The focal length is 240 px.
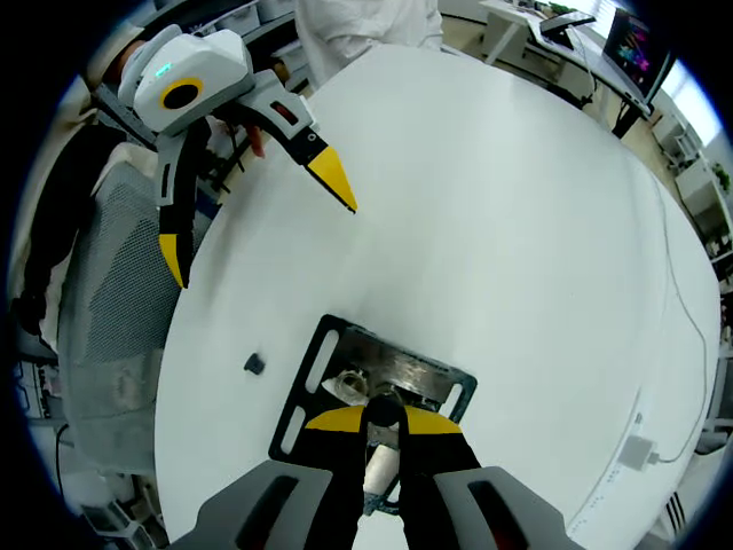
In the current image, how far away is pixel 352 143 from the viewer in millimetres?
233

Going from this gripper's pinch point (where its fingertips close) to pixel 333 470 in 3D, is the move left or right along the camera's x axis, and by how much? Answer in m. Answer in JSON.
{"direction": "left", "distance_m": 0.017}

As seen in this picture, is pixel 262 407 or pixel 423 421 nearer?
pixel 423 421

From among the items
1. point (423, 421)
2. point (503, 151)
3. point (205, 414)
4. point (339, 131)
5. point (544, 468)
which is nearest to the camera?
point (423, 421)

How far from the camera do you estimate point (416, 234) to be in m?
0.21

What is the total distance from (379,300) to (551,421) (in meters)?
0.20

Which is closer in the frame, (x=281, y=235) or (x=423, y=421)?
(x=423, y=421)

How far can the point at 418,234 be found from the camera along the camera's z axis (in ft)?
0.67

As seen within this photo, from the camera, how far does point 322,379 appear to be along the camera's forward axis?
0.18 metres

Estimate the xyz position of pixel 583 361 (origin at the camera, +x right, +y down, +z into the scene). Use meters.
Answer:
(0.202, 0.069, 0.170)

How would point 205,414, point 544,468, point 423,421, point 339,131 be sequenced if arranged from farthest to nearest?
point 339,131 > point 205,414 > point 544,468 > point 423,421

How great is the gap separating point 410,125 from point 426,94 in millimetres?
82

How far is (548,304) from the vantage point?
184 mm

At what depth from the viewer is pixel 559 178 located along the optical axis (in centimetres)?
20.8

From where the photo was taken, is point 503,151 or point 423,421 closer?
point 423,421

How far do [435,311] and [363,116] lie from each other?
0.805ft

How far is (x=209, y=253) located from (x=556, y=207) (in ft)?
1.27

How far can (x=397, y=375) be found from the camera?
143mm

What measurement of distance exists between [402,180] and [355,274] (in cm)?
10.4

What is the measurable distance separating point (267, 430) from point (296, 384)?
6.1cm

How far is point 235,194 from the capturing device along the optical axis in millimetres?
234

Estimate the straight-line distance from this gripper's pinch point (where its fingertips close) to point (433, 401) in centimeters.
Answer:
3.4

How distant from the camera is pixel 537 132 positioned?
22.4 cm

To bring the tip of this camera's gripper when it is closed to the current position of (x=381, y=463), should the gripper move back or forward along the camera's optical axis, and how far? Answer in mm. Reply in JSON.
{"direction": "forward", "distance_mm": 21}

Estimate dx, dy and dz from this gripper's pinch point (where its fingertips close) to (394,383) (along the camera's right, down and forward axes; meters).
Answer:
(0.005, -0.006, 0.016)

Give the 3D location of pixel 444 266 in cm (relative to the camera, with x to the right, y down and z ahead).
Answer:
(5.5, -2.1, 19.8)

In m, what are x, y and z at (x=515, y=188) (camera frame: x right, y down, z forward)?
(0.143, -0.108, 0.208)
